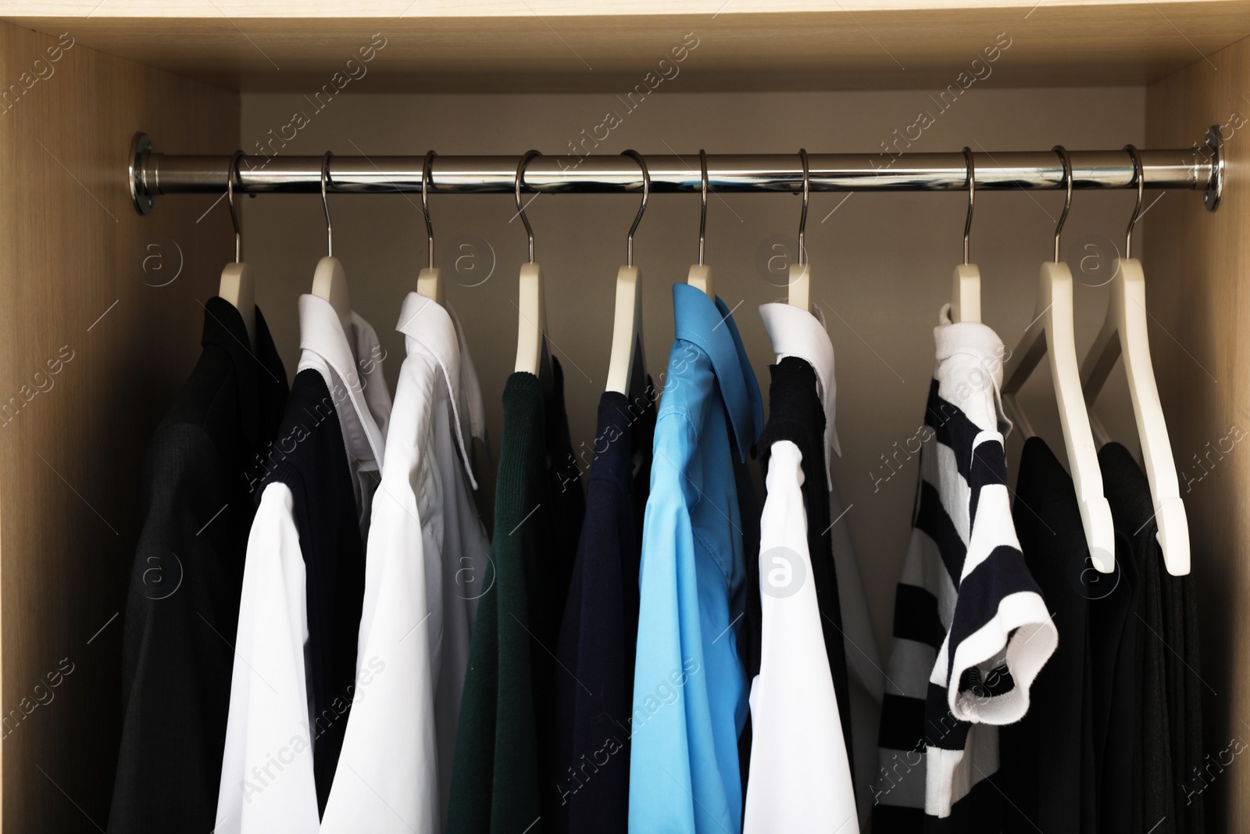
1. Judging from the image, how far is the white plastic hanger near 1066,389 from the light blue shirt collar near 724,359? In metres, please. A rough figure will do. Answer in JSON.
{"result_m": 0.20}
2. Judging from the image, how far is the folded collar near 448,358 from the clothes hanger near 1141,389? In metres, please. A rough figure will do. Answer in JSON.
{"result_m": 0.41}
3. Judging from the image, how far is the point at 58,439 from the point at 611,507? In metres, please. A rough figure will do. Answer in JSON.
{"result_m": 0.33}
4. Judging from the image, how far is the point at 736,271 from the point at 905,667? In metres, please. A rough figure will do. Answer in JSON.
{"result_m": 0.32}
